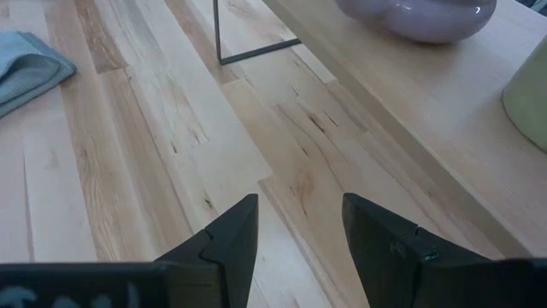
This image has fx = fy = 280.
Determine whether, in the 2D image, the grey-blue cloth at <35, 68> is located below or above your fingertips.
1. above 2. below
1
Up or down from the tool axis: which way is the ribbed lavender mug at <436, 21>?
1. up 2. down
1
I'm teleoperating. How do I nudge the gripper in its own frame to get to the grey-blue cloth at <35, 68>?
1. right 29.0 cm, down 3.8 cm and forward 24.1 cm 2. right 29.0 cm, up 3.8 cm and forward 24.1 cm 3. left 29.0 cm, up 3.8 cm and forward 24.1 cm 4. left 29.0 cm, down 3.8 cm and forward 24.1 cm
3
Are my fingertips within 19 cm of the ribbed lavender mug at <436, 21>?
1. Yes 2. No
1
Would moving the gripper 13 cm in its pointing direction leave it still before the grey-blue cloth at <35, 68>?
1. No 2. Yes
2
